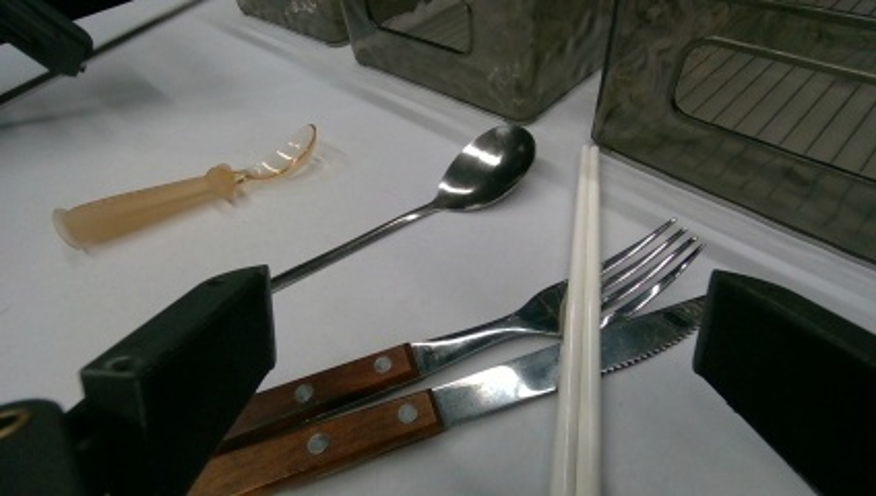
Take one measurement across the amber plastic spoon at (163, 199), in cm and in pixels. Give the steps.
True size ≈ 12.3 cm
Edges: (60, 234), (314, 148)
Size in the image = √((314 − 60)² + (234 − 148)²) = 268 px
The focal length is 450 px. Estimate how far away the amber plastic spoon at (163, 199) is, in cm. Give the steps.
Distance = focal length × true size ÷ size in the image = 450 × 12.3 ÷ 268 = 20.7 cm
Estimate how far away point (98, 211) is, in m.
0.211
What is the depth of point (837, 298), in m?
0.151
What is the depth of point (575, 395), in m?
0.135
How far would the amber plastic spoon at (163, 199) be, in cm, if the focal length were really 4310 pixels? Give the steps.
Distance = focal length × true size ÷ size in the image = 4310 × 12.3 ÷ 268 = 197.8 cm
